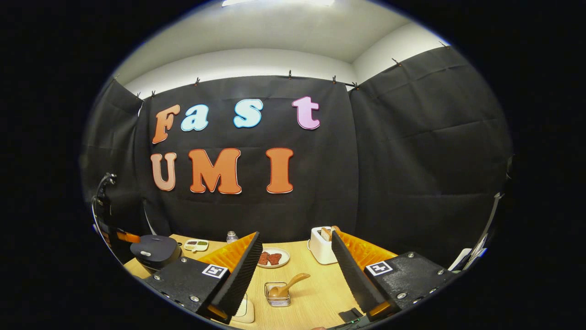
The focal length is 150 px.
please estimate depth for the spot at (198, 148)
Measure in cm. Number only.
77.6
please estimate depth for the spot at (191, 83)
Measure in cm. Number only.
75.8
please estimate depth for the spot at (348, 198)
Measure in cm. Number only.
96.2
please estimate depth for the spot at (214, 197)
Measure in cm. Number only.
79.1
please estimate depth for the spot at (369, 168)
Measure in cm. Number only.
89.9
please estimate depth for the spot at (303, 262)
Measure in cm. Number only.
56.2
